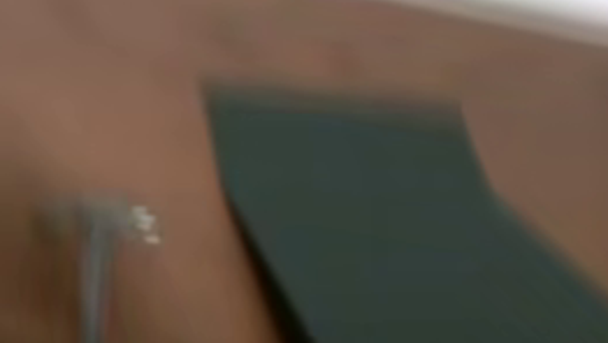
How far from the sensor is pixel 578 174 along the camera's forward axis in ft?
1.951

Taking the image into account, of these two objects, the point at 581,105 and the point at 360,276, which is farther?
the point at 581,105

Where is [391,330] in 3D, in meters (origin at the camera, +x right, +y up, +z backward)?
(0.039, -0.075, -0.361)

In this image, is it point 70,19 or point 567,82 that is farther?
point 567,82

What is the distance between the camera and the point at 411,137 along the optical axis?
54.8 centimetres

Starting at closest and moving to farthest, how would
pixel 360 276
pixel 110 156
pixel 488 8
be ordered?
1. pixel 360 276
2. pixel 110 156
3. pixel 488 8

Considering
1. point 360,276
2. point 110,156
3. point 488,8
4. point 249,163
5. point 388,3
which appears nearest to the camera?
point 360,276

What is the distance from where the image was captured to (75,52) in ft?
1.554

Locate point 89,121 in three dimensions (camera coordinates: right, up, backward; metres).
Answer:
(-0.130, 0.031, -0.446)

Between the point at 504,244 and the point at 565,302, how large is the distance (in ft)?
0.201

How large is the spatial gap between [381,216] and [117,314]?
6.87 inches

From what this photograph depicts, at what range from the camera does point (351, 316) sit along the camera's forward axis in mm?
362

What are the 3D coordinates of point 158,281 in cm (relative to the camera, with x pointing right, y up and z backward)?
(-7.9, -6.0, -40.2)

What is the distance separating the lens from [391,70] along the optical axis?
0.582m

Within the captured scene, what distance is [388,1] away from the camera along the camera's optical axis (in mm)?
631

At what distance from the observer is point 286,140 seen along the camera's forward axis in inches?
19.73

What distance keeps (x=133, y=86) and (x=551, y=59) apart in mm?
362

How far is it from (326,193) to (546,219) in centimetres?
17.0

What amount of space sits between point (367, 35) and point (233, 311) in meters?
0.270

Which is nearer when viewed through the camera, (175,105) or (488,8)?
(175,105)

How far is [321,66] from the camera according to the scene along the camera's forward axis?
55.5 cm

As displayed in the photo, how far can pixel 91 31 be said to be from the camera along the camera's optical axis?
1.603 ft

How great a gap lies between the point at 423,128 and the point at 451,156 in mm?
28
